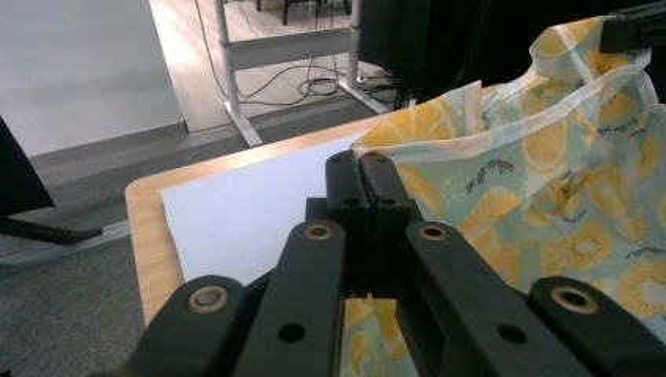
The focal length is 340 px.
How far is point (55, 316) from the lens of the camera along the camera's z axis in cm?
96.5

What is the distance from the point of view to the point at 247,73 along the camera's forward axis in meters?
2.406

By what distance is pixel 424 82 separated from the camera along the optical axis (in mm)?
1915

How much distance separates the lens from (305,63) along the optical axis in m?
2.578

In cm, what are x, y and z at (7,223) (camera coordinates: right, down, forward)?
(-99.2, 10.7, 103.1)

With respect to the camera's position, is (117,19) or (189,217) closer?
(189,217)

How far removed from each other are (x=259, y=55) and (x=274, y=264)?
162.7cm

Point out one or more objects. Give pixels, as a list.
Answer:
- cloth [552, 179]

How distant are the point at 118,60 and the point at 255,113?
712 millimetres

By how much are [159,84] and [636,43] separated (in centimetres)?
168.8

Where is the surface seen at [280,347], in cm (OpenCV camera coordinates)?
(-0.8, 2.3, 4.9)

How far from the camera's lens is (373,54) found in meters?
2.110

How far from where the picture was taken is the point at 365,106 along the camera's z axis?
6.867ft

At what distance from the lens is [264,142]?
5.692 ft

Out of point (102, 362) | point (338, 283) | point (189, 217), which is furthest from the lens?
point (102, 362)

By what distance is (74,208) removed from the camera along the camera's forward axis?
1.297 m

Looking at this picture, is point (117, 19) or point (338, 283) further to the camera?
point (117, 19)

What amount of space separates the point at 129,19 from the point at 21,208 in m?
0.802
